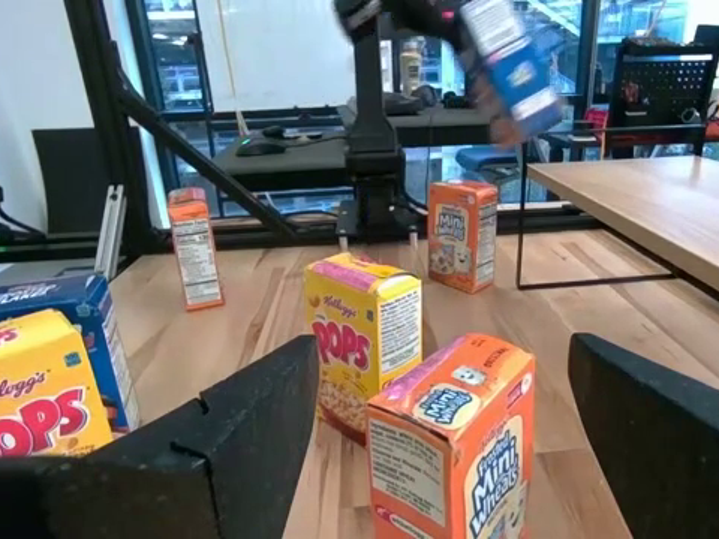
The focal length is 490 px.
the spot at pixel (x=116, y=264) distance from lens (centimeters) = 70.4
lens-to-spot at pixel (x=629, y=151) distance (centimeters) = 212.3
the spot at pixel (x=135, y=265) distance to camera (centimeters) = 72.5
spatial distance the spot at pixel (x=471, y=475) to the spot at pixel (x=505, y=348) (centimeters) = 5.9
